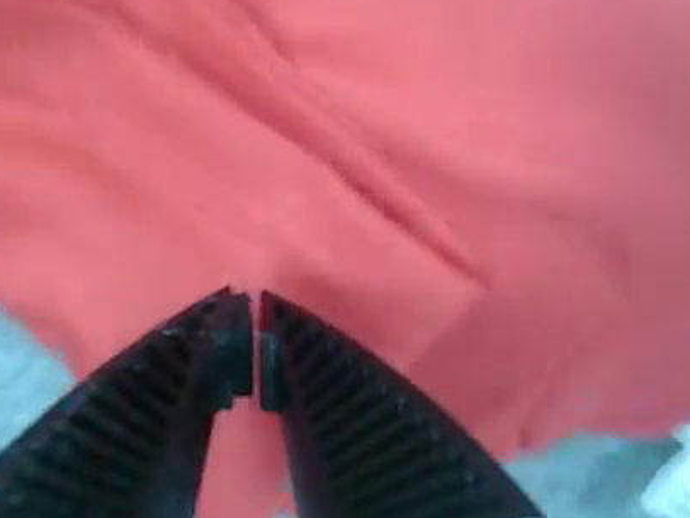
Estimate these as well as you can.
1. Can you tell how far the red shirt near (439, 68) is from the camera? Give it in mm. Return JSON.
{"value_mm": 132}
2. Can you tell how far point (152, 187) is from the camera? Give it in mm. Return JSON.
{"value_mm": 133}
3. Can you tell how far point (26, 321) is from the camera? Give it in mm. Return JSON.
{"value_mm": 139}
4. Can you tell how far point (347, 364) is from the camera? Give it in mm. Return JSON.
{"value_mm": 114}
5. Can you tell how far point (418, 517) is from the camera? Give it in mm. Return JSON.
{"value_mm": 89}
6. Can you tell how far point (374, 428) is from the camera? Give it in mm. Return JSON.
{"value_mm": 101}
